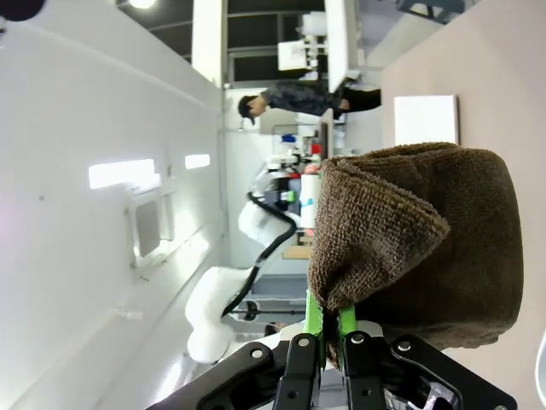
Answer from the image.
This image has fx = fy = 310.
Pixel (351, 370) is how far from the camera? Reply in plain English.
The photo places pixel (351, 370) at a depth of 0.09 m.

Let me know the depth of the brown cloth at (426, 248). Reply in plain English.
In this image, the depth of the brown cloth at (426, 248) is roughly 0.10 m.

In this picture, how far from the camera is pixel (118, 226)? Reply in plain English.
Seen from the camera, pixel (118, 226) lies at a depth of 2.48 m.

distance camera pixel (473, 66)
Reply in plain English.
The z-distance from the camera to pixel (473, 66) is 0.36 m.

